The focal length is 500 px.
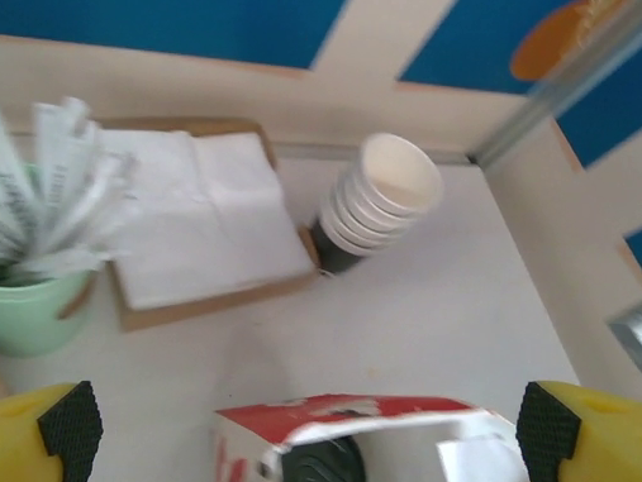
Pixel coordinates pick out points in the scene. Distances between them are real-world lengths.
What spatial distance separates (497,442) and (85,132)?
1.069 feet

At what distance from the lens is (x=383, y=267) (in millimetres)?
659

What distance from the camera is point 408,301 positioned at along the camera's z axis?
651mm

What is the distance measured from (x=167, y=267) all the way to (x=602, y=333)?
0.61 meters

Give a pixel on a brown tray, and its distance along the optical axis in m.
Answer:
(209, 304), 0.507 m

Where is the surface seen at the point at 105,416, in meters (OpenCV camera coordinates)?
(-0.194, 0.159, 0.444)

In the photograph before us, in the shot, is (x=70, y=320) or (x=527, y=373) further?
(x=527, y=373)

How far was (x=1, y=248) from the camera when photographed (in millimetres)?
362

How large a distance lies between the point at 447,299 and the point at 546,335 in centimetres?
16.6

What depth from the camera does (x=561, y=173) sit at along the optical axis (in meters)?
0.77

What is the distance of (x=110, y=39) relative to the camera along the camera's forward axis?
18.63 inches

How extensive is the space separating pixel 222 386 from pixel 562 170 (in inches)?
23.42

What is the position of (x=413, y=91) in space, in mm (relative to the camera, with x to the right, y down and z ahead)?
(126, -205, 681)

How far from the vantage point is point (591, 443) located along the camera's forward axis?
0.07 metres

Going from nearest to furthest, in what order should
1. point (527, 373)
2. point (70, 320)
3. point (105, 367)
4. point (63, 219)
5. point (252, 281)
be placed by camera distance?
point (63, 219), point (70, 320), point (105, 367), point (252, 281), point (527, 373)

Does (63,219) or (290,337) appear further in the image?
(290,337)

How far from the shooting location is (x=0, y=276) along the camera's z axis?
1.200 feet

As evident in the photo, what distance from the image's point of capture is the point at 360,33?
55.7 centimetres
